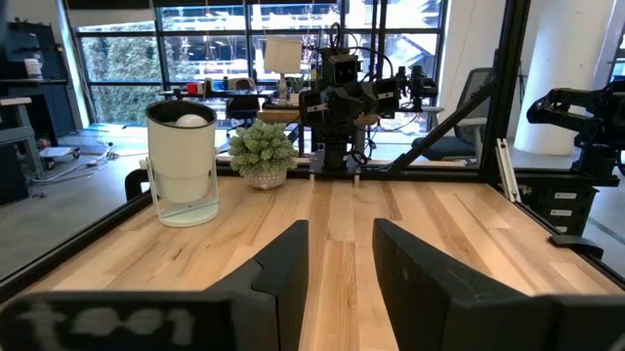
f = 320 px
(1) How far away from the viewer does the point at <37, 84> sit (meters)? Digits only.
Solution: 3.69
(2) Which object has the greater depth, the point at <524, 287> or the point at <439, 336>?
Solution: point at <524, 287>
(3) Can you tell how far the point at <145, 58> is from the camera (meters)? Digits only.
Solution: 4.25
